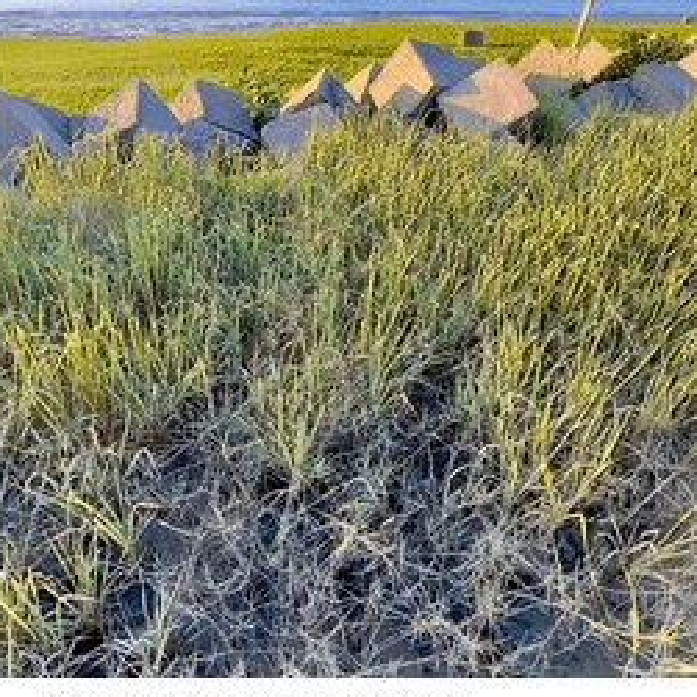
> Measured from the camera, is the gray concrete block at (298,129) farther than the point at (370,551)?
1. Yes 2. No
1.
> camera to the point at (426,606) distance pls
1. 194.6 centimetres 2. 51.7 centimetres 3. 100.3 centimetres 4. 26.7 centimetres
1.
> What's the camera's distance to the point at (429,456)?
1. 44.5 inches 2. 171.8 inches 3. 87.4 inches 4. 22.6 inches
3.
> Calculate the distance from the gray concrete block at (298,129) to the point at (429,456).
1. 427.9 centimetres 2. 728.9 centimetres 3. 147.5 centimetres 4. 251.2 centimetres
4.
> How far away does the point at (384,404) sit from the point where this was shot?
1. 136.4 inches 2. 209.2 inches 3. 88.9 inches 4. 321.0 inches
3.
